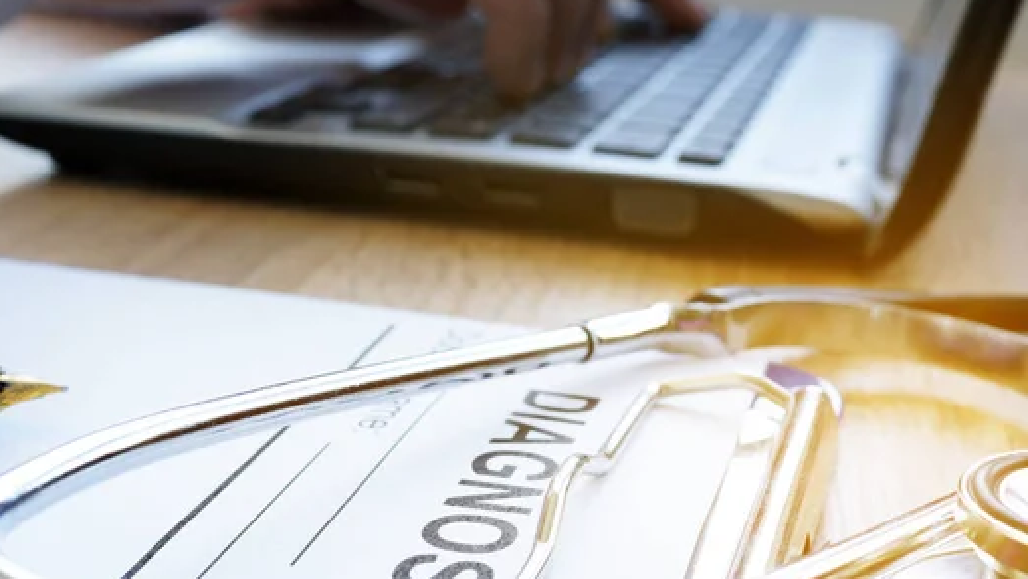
I'd like the distance from the camera to the spot at [298, 351]. Give it in cm.
Answer: ~41.8 cm
For this image, determine the depth of the laptop keyboard at [573, 106]. Give it in cm.
Answer: ~54.6 cm
Which is the more distant of the pen nib at [16, 393] and the spot at [159, 262]?
Answer: the spot at [159, 262]
Please tell me the depth of the spot at [553, 266] as seen from the camera. Give it in cm.
Answer: ~48.3 cm
Give me the range from the camera to the spot at [696, 227]. Give it in cm.
Answer: ~48.9 cm
